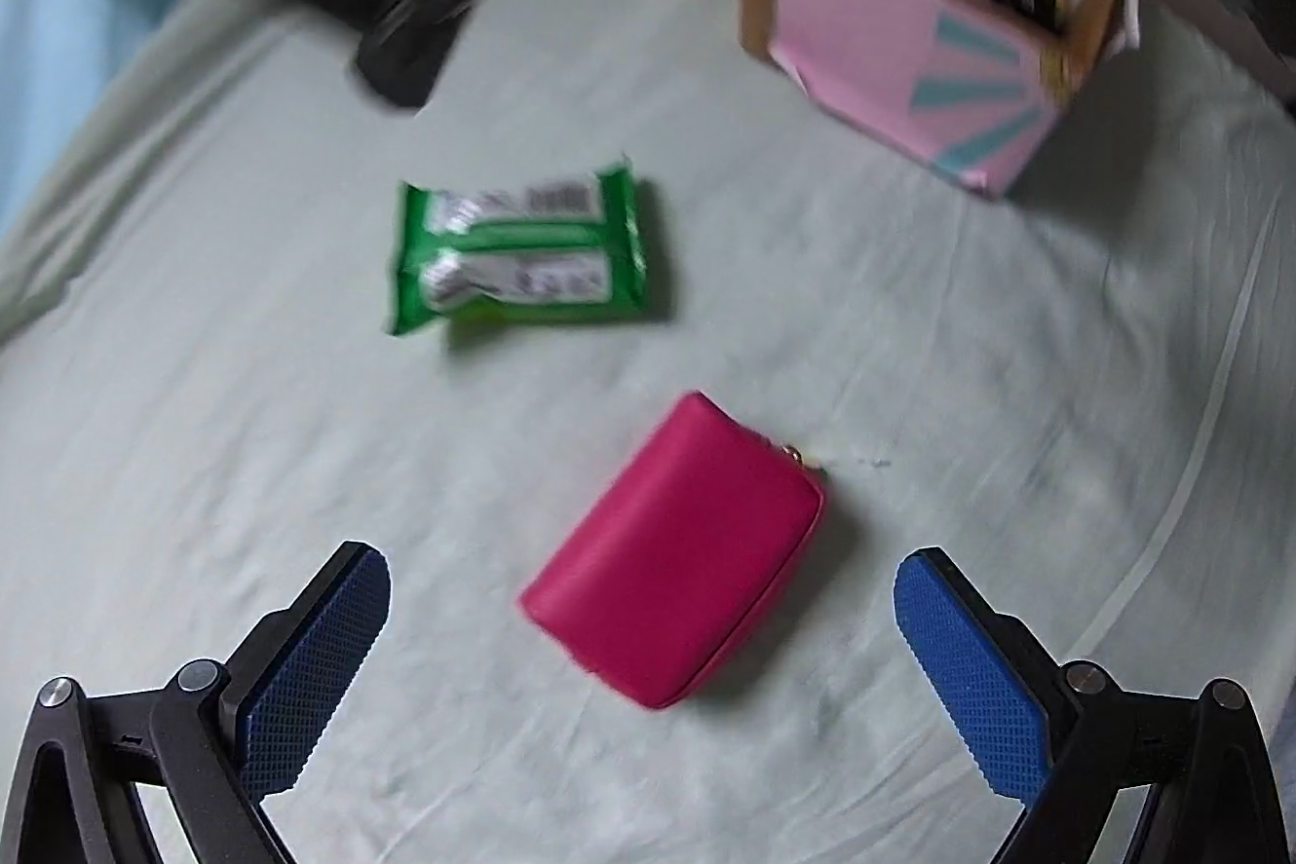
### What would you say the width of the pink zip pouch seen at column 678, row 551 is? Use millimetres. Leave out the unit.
68

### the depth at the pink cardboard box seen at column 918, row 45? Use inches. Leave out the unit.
8.1

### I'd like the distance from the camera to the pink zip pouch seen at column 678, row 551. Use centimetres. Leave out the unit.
18.7

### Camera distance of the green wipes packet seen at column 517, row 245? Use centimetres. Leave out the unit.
23.4

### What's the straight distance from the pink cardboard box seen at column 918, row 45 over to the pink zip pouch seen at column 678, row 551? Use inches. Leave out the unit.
8.9

